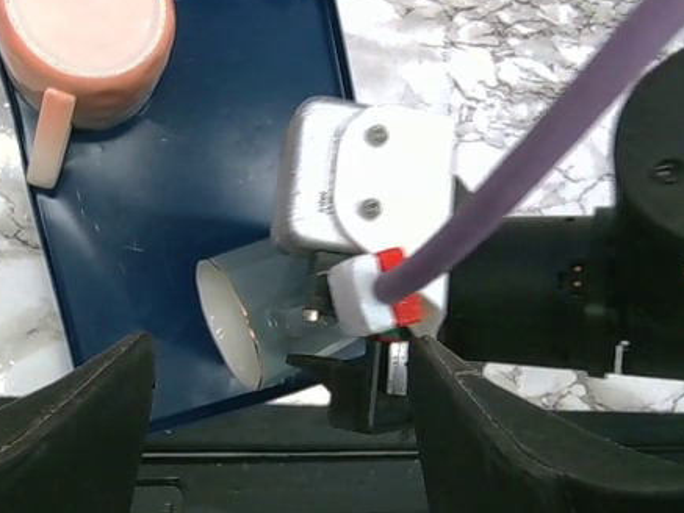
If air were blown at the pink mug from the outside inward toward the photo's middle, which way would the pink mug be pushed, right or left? right
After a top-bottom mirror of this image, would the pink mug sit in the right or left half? left
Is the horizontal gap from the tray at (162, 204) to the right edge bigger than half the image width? yes
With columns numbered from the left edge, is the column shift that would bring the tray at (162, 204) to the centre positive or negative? positive
